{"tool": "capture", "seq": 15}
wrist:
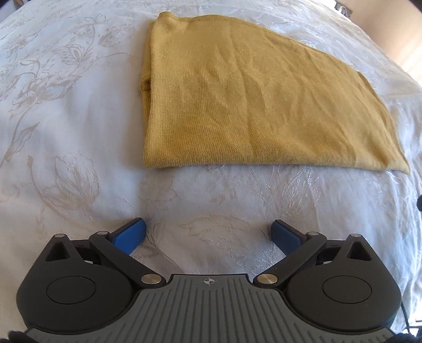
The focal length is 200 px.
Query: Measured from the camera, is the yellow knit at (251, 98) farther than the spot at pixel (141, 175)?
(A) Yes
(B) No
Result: A
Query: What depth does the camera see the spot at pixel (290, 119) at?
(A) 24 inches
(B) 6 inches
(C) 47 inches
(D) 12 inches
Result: B
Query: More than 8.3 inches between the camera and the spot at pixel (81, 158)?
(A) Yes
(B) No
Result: B
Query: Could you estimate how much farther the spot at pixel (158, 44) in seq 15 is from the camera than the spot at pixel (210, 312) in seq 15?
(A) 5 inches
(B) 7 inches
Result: A
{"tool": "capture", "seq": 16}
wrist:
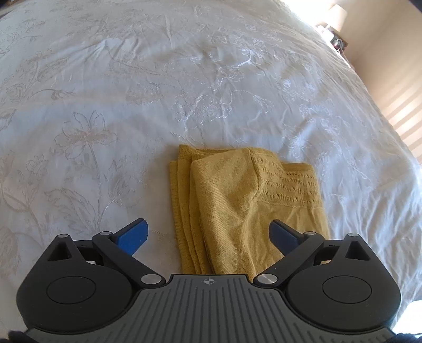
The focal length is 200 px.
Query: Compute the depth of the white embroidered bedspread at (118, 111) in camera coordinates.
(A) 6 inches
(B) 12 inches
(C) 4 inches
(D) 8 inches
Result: D
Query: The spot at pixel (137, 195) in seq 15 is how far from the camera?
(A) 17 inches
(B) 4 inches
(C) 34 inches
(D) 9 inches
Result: B
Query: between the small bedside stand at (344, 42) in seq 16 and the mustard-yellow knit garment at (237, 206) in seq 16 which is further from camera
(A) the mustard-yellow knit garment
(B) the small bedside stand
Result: B
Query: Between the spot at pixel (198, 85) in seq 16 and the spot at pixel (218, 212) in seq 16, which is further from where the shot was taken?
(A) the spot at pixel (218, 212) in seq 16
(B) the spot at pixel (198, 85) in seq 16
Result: B
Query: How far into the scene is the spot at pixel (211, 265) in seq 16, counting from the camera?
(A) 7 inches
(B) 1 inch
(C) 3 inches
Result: A
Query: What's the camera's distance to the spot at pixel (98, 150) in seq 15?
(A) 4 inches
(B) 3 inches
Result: A
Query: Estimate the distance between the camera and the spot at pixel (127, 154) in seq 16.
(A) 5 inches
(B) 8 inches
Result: B
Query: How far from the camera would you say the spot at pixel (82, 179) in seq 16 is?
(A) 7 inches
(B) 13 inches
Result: A
